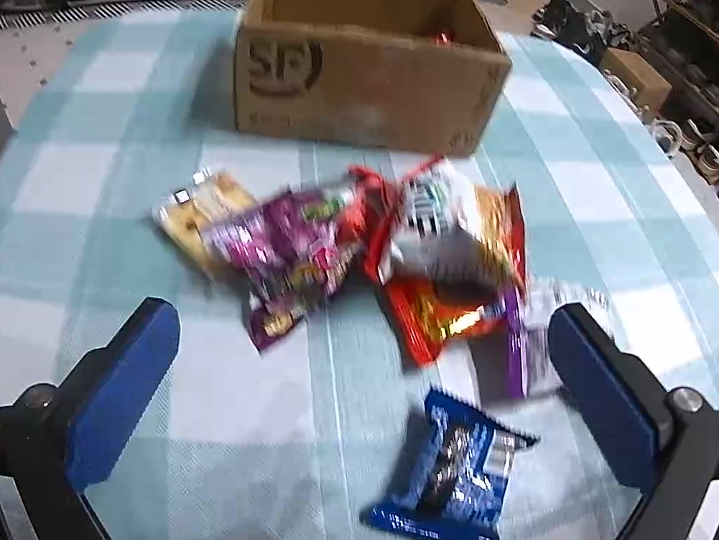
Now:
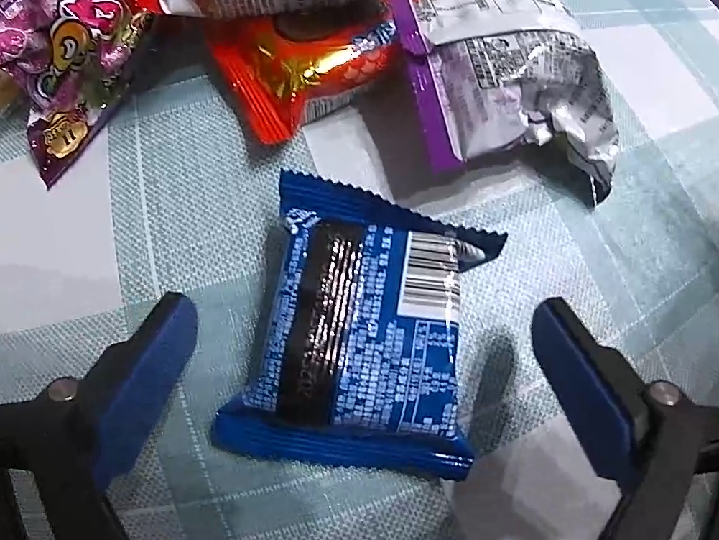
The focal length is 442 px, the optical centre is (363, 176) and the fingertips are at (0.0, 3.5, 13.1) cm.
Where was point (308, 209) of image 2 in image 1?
[443, 410]
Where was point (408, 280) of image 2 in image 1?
[490, 454]
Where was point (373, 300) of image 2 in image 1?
[472, 462]
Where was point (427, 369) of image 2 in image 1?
[491, 497]
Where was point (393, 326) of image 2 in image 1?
[479, 475]
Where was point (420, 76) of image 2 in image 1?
[513, 343]
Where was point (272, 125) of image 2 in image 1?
[423, 352]
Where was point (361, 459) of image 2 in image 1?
[441, 535]
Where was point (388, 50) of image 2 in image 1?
[498, 320]
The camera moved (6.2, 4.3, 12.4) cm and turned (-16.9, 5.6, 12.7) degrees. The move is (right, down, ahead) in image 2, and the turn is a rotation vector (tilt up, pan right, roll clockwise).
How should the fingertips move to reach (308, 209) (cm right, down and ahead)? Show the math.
In image 1: (443, 410)
Lens distortion: too large to triangulate
Depth by eye ≈ 14.2 cm
Right of the camera = (x − centre x) × depth ÷ focal length = (308 − 363) × 14.2 ÷ 442 = -1.8 cm
Down from the camera = (y − centre y) × depth ÷ focal length = (209 − 176) × 14.2 ÷ 442 = 1.1 cm
From the fingertips = (right, down, depth) − fingertips = (-1.8, 1.1, 14.2) − (0.0, 3.5, 13.1) = (-1.8, -2.4, 1.1) cm
Would the fingertips close on that exact spot? no
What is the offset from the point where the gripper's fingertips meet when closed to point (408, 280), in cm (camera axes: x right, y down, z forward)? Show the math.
In image 1: (490, 454)
Lens distortion: too large to triangulate
Depth by eye ≈ 12.8 cm
Right of the camera = (x − centre x) × depth ÷ focal length = (408 − 363) × 12.8 ÷ 442 = 1.3 cm
Down from the camera = (y − centre y) × depth ÷ focal length = (280 − 176) × 12.8 ÷ 442 = 3.0 cm
From the fingertips = (right, down, depth) − fingertips = (1.3, 3.0, 12.8) − (0.0, 3.5, 13.1) = (1.3, -0.5, -0.3) cm
Would the fingertips close on that exact spot? yes
